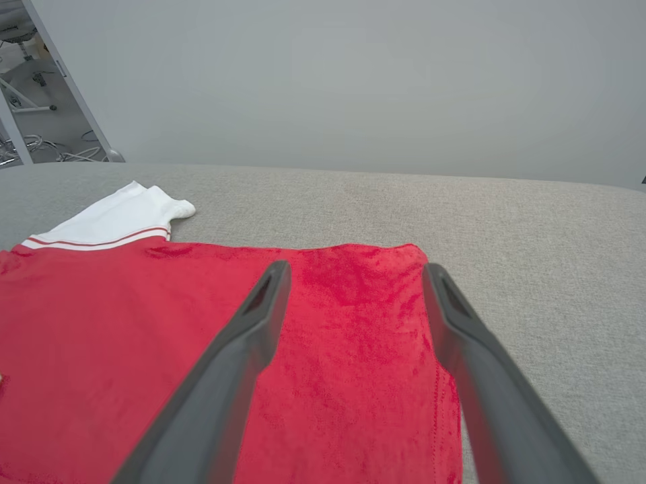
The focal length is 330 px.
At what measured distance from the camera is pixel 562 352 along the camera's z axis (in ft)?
0.717

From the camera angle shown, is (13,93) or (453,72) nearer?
(453,72)

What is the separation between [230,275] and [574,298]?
0.288m

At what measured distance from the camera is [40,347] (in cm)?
26.4

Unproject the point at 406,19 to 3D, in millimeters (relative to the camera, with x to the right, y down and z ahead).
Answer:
(121, -323, 465)

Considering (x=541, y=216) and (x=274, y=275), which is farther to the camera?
(x=541, y=216)

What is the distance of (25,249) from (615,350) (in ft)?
1.761

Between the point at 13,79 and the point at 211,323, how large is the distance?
9.669ft

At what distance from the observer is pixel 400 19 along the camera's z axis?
46.8 centimetres

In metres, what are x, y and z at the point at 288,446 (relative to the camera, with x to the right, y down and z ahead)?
(-0.021, 0.122, 0.196)

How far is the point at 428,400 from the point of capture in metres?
0.201

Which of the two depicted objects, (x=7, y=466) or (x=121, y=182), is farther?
(x=121, y=182)

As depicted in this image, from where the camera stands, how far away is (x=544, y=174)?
0.546 meters

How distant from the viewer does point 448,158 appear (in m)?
0.585

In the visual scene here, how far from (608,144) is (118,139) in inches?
40.49

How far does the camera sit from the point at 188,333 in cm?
25.9

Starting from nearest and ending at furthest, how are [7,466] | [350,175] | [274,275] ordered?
[274,275] < [7,466] < [350,175]

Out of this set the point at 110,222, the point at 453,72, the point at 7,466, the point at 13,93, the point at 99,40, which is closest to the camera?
the point at 7,466

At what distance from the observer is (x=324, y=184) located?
418 mm

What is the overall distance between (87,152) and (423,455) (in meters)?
1.831

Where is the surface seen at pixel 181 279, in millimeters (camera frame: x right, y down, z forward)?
(-126, 34, 301)

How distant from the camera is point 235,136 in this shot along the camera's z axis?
71.1cm

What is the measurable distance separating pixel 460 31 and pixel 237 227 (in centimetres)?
41.6
